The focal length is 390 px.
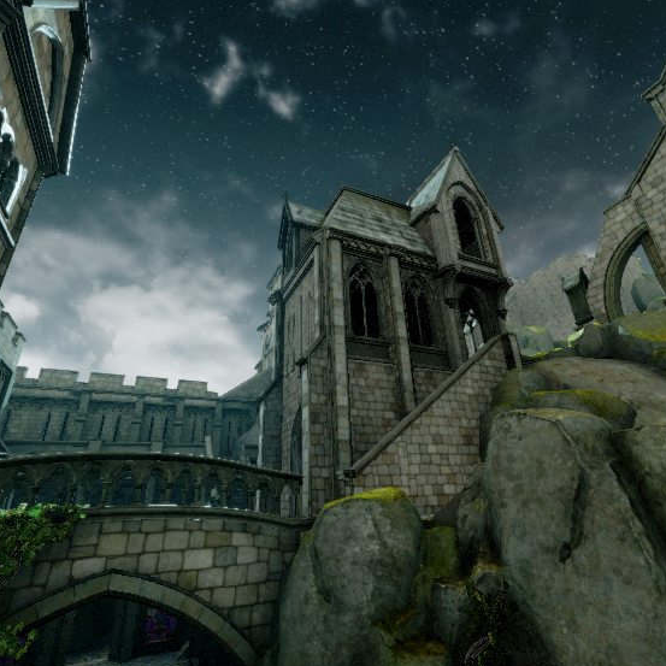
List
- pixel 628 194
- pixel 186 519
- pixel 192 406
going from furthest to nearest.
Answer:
pixel 192 406 > pixel 628 194 > pixel 186 519

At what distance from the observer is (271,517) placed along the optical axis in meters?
10.1

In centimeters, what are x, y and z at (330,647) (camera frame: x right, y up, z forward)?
(-3, -612, 766)

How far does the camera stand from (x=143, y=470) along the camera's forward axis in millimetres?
9604

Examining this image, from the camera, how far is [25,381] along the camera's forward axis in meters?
27.1

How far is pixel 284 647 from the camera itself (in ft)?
26.9

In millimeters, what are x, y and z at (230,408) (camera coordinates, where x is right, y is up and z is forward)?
(-8323, -6181, 32072)

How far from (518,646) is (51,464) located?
10.1m

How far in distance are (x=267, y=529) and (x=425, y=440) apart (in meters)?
6.30

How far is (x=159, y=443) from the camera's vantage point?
85.3 ft

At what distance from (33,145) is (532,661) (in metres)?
20.2

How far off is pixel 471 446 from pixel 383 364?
16.1 ft

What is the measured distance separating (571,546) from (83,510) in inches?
381

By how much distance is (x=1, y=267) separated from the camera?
1307 cm

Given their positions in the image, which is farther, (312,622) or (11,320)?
(11,320)

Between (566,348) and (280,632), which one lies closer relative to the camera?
(280,632)

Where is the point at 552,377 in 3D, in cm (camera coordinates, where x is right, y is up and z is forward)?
(889, -178, 1535)

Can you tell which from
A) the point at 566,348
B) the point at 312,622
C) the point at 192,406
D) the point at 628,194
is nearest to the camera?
the point at 312,622

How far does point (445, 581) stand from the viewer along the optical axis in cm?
765

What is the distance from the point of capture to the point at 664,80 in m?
19.6

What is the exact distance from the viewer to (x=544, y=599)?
21.3 ft

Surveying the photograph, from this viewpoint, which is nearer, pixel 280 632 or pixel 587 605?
pixel 587 605

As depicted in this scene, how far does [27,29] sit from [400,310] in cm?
1588
